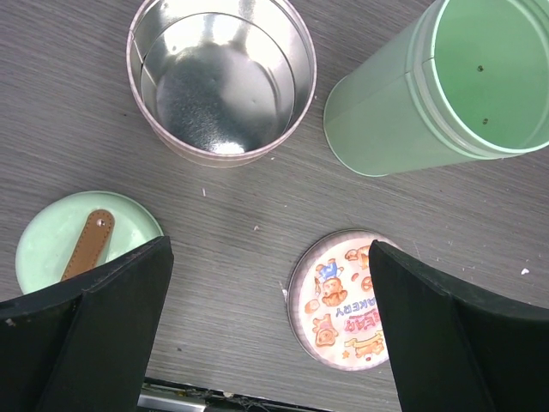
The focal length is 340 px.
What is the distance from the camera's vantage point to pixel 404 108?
20.0 cm

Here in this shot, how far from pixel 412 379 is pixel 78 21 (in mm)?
335

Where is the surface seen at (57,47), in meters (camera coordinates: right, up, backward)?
(-0.176, 0.130, -0.269)

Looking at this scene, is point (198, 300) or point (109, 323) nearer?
point (109, 323)

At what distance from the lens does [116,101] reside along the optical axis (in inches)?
11.01

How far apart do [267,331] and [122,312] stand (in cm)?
23.1

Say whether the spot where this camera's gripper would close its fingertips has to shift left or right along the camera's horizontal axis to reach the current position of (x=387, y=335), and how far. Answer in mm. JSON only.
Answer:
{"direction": "right", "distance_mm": 45}

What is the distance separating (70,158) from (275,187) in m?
0.17

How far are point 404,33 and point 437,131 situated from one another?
63 mm

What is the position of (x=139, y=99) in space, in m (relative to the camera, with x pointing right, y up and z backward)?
(-0.090, 0.072, -0.221)

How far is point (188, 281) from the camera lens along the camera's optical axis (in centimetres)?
29.5

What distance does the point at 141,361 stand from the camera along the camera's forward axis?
0.12 m

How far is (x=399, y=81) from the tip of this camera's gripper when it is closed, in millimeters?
127

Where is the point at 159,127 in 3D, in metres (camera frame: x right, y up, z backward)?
(-0.078, 0.054, -0.226)

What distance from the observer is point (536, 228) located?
0.38m

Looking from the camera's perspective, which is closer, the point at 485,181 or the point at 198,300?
the point at 198,300

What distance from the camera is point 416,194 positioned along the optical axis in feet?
1.13

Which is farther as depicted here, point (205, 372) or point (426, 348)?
point (205, 372)

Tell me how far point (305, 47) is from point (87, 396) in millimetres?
254

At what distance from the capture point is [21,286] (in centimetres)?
24.7

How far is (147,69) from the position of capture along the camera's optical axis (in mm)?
285

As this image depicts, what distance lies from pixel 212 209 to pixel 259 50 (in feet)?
0.49

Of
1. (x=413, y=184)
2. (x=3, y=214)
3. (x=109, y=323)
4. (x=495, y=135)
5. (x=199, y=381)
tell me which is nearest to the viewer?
(x=109, y=323)

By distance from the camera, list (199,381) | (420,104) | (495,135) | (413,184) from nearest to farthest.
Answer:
(420,104)
(495,135)
(199,381)
(413,184)

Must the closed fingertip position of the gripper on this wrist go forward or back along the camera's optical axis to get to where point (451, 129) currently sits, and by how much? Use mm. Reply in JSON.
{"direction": "forward", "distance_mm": 32}

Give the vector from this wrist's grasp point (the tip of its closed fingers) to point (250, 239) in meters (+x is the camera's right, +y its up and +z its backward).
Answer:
(-0.020, -0.011, -0.157)

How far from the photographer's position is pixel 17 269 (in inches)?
9.68
